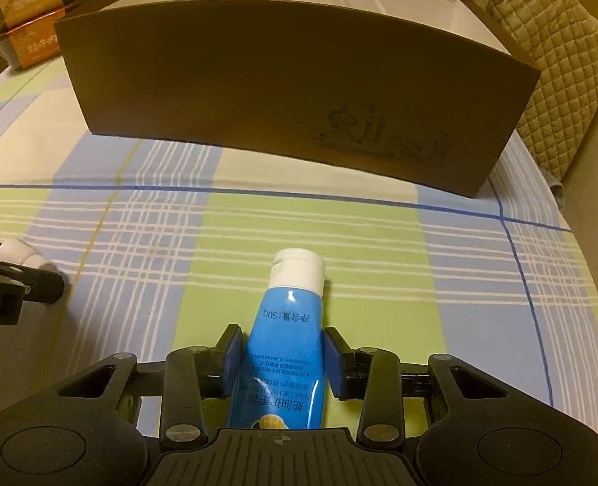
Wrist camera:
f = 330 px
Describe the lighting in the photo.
dim, warm indoor light
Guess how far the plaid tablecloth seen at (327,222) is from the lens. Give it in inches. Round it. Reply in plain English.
9 inches.
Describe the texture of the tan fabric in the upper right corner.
quilted diamond pattern
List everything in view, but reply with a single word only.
Assorted
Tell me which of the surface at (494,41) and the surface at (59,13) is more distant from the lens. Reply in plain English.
That's the surface at (59,13).
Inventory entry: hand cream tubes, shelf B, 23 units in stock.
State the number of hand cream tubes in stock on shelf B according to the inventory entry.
23 units
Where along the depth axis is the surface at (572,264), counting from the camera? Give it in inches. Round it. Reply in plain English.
Somewhere near 8 inches.
